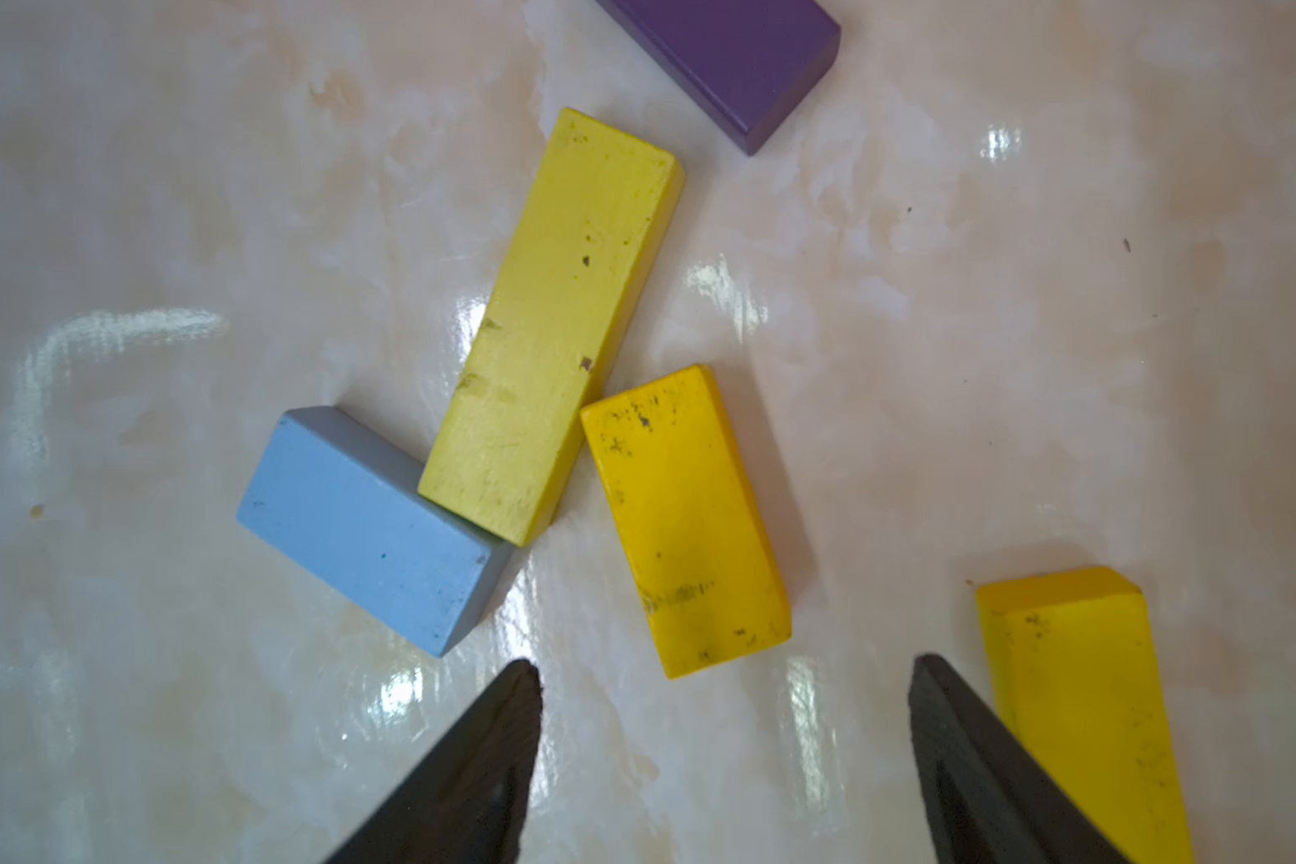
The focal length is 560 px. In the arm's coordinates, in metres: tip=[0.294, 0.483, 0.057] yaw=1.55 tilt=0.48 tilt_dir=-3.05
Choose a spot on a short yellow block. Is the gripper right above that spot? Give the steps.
Short yellow block: at (687, 523)
Where the gripper would land: (725, 623)
Gap right in the image ≈ -0.008 m
Gap up in the image ≈ 0.021 m
Image right, in the arm's axes = (cos(yaw), sin(yaw)) = (cos(1.55), sin(1.55)) = (0.021, 1.000)
Image up, in the arm's axes = (-sin(yaw), cos(yaw)) = (-1.000, 0.021)
Move = gap right × image right + gap up × image up = -0.008 × (0.021, 1.000) + 0.021 × (-1.000, 0.021) = (-0.021, -0.008) m
Goal = tip + move = (0.294, 0.483) + (-0.021, -0.008) = (0.273, 0.475) m
Length of the move = √((-0.021)² + (-0.008)²) = 0.022 m
Lined up (within 0.02 m)? 0.022 ≥ 0.02, so no
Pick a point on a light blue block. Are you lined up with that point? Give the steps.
Light blue block: at (366, 528)
Where the gripper would land: (725, 623)
Gap right in the image ≈ -0.087 m
Gap up in the image ≈ 0.017 m
Image right, in the arm's axes = (cos(yaw), sin(yaw)) = (cos(1.55), sin(1.55)) = (0.021, 1.000)
Image up, in the arm's axes = (-sin(yaw), cos(yaw)) = (-1.000, 0.021)
Move = gap right × image right + gap up × image up = -0.087 × (0.021, 1.000) + 0.017 × (-1.000, 0.021) = (-0.019, -0.087) m
Goal = tip + move = (0.294, 0.483) + (-0.019, -0.087) = (0.275, 0.396) m
Length of the move = √((-0.019)² + (-0.087)²) = 0.089 m
Lined up (within 0.02 m)? 0.089 ≥ 0.02, so no
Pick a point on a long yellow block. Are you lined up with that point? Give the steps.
Long yellow block: at (552, 315)
Where the gripper would land: (725, 623)
Gap right in the image ≈ -0.040 m
Gap up in the image ≈ 0.065 m
Image right, in the arm's axes = (cos(yaw), sin(yaw)) = (cos(1.55), sin(1.55)) = (0.021, 1.000)
Image up, in the arm's axes = (-sin(yaw), cos(yaw)) = (-1.000, 0.021)
Move = gap right × image right + gap up × image up = -0.040 × (0.021, 1.000) + 0.065 × (-1.000, 0.021) = (-0.066, -0.039) m
Goal = tip + move = (0.294, 0.483) + (-0.066, -0.039) = (0.228, 0.444) m
Length of the move = √((-0.066)² + (-0.039)²) = 0.077 m
Lined up (within 0.02 m)? 0.077 ≥ 0.02, so no
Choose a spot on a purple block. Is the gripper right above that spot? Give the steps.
Purple block: at (699, 12)
Where the gripper would land: (725, 623)
Gap right in the image ≈ -0.007 m
Gap up in the image ≈ 0.127 m
Image right, in the arm's axes = (cos(yaw), sin(yaw)) = (cos(1.55), sin(1.55)) = (0.021, 1.000)
Image up, in the arm's axes = (-sin(yaw), cos(yaw)) = (-1.000, 0.021)
Move = gap right × image right + gap up × image up = -0.007 × (0.021, 1.000) + 0.127 × (-1.000, 0.021) = (-0.127, -0.004) m
Goal = tip + move = (0.294, 0.483) + (-0.127, -0.004) = (0.167, 0.479) m
Length of the move = √((-0.127)² + (-0.004)²) = 0.127 m
Lined up (within 0.02 m)? 0.127 ≥ 0.02, so no
